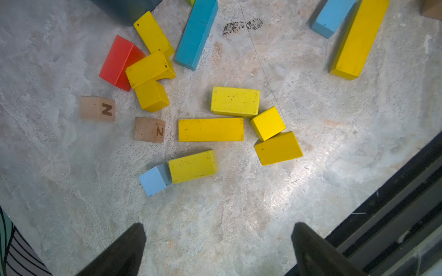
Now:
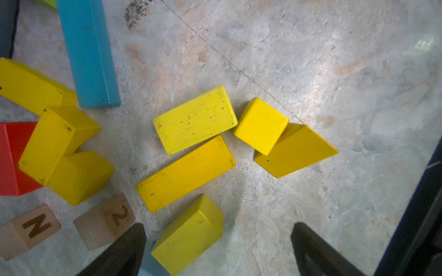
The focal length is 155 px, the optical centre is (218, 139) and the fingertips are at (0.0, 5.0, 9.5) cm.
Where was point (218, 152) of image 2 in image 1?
[237, 127]
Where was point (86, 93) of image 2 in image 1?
[183, 53]
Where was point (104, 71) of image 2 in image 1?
[199, 48]
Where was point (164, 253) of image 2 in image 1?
[176, 165]
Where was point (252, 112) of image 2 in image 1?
[268, 112]
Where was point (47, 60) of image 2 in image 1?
[168, 24]
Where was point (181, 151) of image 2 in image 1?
[218, 113]
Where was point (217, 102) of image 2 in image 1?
[252, 97]
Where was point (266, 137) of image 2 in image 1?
[269, 130]
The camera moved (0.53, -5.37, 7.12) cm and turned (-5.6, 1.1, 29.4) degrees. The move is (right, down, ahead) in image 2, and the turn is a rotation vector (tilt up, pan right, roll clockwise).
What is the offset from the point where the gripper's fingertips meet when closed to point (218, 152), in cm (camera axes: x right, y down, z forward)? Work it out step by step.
Match in image 1: (237, 127)
Lens distortion: small
Without the rotation = (237, 127) rotated by (5.6, -1.1, -29.4) degrees = (222, 105)
Disparity in y = 105 − 152 = -47 px
Pixels from centre = 105 − 139 = -34 px
Depth = (focal length × move down − pixels from centre × move ahead) ÷ disparity = (155 × (-5.37) − (-34) × 7.12) ÷ (-47) = (-832.35 − (-242.08)) ÷ (-47) = -590.27 ÷ (-47) = 12.6 cm
Right of the camera = (x − centre x) × depth ÷ focal length = (218 − 218) × 12.6 ÷ 155 = 0.0 cm
Down from the camera = (y − centre y) × depth ÷ focal length = (152 − 139) × 12.6 ÷ 155 = 1.1 cm
Offset = (right, down, depth) − fingertips = (0.0, 1.1, 12.6) − (0.0, 5.0, 9.5) = (0.0, -3.9, 3.1) cm
Between the fingers? no
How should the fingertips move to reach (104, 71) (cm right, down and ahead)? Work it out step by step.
Match in image 1: (199, 48)
Lens distortion: small, but non-square pixels can throw off triangulation
Depth by eye ≈ 12.6 cm
Right of the camera ≈ -9.3 cm
Down from the camera ≈ -5.2 cm
Offset = (right, down, depth) − fingertips = (-9.3, -5.2, 12.6) − (0.0, 5.0, 9.5) = (-9.3, -10.2, 3.1) cm
Between the fingers? no
